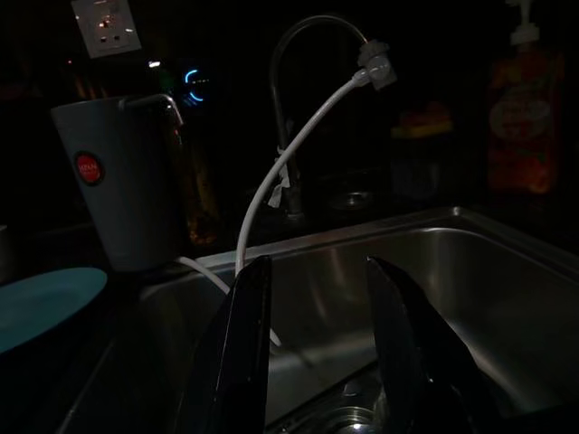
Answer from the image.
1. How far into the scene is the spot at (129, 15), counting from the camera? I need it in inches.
Roughly 21.5 in from the viewpoint.
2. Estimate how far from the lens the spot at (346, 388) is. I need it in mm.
The camera is 527 mm from the spot at (346, 388).
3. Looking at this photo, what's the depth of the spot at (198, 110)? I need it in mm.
579 mm from the camera.
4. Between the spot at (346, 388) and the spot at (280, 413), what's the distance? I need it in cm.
I'd say 10.1 cm.
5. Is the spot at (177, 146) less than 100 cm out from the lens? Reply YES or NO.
YES
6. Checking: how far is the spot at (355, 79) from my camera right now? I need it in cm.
Its depth is about 46.1 cm.
